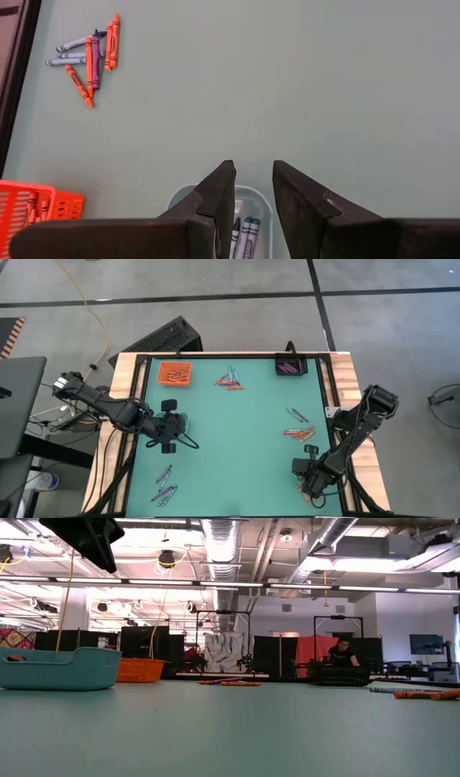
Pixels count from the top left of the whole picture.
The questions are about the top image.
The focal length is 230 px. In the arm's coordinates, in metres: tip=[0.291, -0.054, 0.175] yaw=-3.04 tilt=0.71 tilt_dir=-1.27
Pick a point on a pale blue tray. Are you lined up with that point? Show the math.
Pale blue tray: pixel (252, 213)
Going straight down, the gripper lands at: (267, 196)
Offset right in the image ~ -0.017 m
Offset up in the image ~ -0.018 m
Image right, in the arm's axes = (cos(yaw), sin(yaw)) = (cos(-3.04), sin(-3.04)) = (-0.995, -0.101)
Image up, in the arm's axes = (-sin(yaw), cos(yaw)) = (0.101, -0.995)
Move = offset right * image right + offset up * image up = -0.017 * (-0.995, -0.101) + (-0.018) * (0.101, -0.995) = (0.015, 0.020) m
Goal = tip + move = (0.291, -0.054) + (0.015, 0.020) = (0.306, -0.034) m
Distance to move = sqrt(0.015**2 + 0.020**2) = 0.025 m
Lined up (within 0.02 m)? 0.025 >= 0.02, so no
